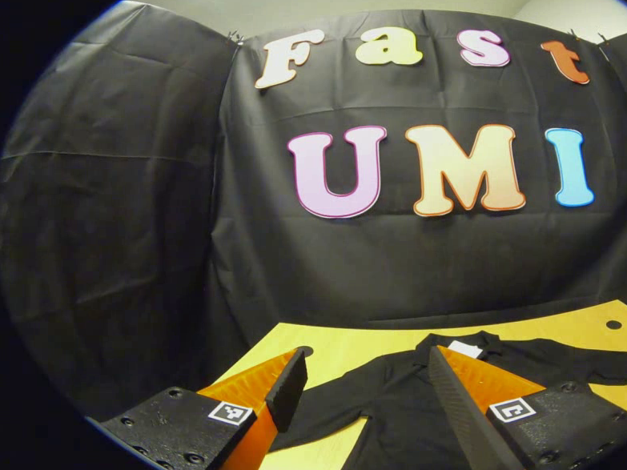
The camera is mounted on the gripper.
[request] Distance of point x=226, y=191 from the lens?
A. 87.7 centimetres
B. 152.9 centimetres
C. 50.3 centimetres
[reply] A
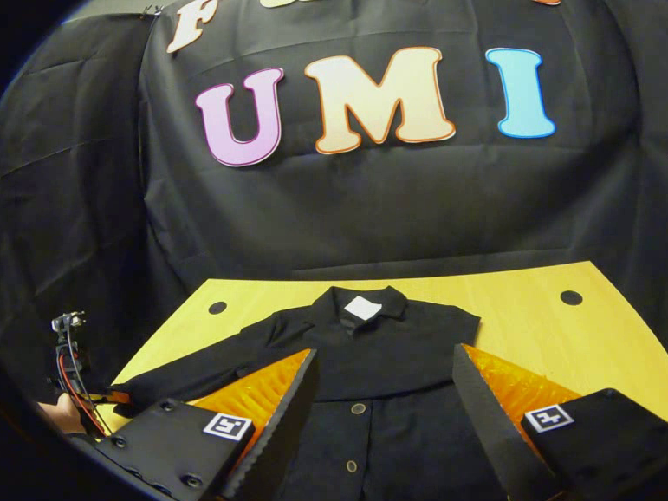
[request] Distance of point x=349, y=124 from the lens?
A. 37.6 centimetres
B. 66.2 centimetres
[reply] B
